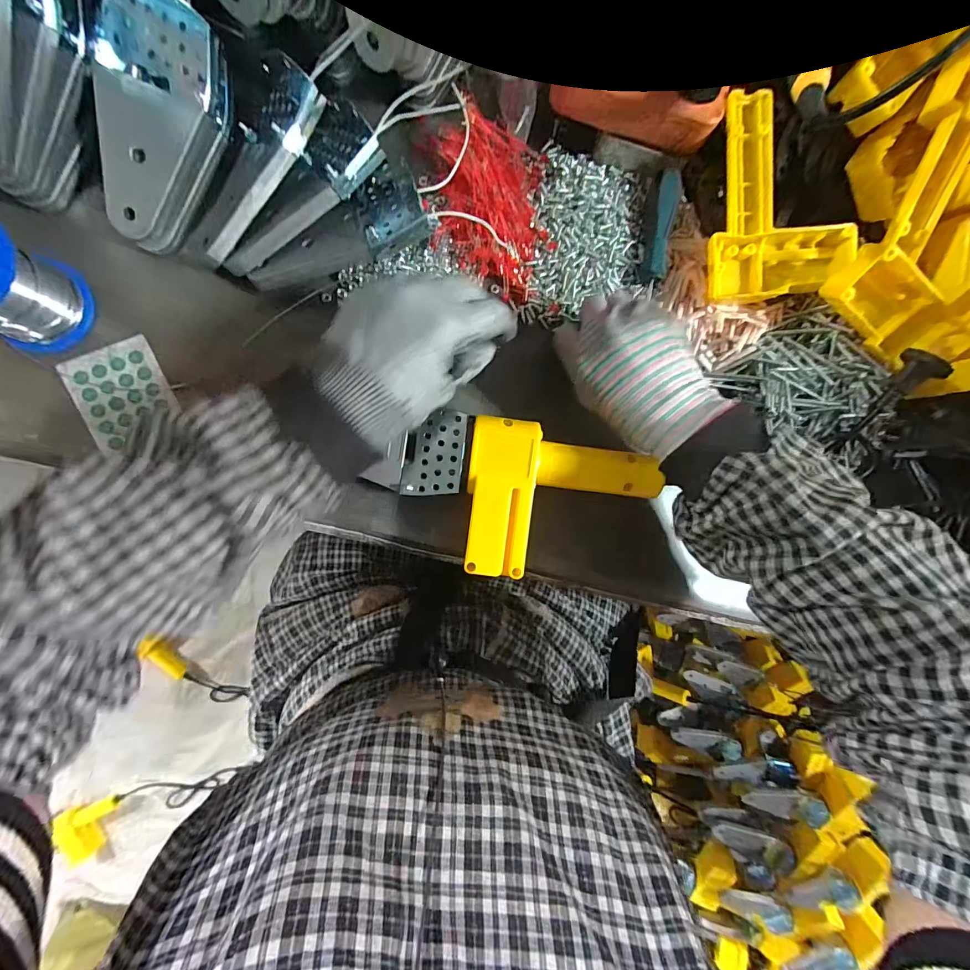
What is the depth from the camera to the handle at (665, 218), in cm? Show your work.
Edges: (674, 168), (652, 281)
Real size across the view ≈ 9.3 cm
Apparent size = √((674 - 652)² + (281 - 168)²) = 115 px
Focal length ≈ 420 px
Distance from the camera = focal length × real size / apparent size = 420 × 9.3 / 115 = 34.0 cm
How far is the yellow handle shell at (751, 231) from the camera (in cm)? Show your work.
Edges: (763, 90), (763, 302)
Real size across the view ≈ 17.0 cm
Apparent size = 302 - 90 = 212 px
Distance from the camera = focal length × real size / apparent size = 420 × 17.0 / 212 = 33.7 cm
